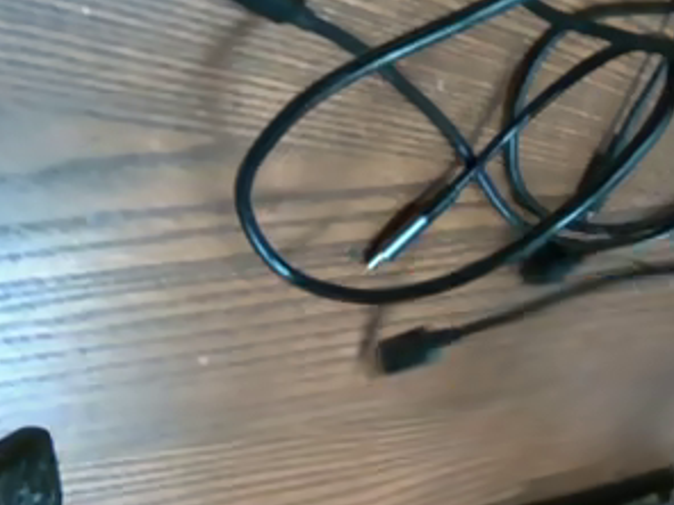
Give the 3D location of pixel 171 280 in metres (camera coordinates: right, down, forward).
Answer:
(-0.052, 0.009, 0.241)

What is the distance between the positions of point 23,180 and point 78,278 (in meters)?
0.036

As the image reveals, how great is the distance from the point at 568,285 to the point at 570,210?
2.04 inches

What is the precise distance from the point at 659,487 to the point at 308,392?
1.099ft

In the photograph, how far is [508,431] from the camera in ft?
1.289

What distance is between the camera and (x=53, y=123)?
0.648ft

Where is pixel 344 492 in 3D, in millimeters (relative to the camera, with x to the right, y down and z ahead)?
(4, 110, 346)

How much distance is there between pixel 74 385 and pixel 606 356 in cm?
28.7

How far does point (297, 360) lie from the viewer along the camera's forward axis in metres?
0.287

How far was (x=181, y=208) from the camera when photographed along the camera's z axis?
0.752 feet

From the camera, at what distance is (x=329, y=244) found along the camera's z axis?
266 mm

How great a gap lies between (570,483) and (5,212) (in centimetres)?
38.3

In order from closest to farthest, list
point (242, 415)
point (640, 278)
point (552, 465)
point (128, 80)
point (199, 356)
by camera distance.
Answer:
point (128, 80), point (199, 356), point (242, 415), point (640, 278), point (552, 465)

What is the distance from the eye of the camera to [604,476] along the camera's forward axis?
485 millimetres

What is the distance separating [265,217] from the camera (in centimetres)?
24.6

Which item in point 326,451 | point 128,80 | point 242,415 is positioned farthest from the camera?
point 326,451

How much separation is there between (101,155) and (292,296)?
0.090 metres

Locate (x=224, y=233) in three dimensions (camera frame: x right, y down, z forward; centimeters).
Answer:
(-3.6, -0.7, 24.2)

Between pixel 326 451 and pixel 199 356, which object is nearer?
pixel 199 356

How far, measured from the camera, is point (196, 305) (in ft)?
0.823

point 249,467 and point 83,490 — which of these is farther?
point 249,467

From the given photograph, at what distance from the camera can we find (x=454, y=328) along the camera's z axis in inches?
12.83
